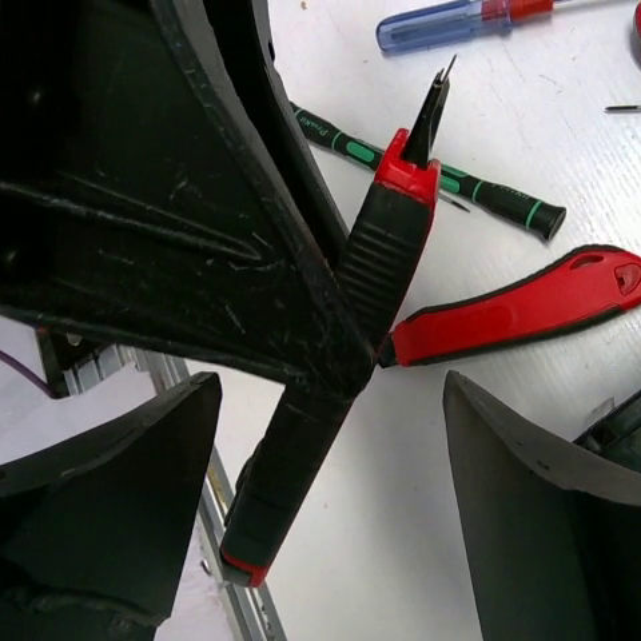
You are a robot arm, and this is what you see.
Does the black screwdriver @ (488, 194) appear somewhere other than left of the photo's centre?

Yes

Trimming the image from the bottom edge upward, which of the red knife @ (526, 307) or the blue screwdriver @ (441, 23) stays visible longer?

The blue screwdriver

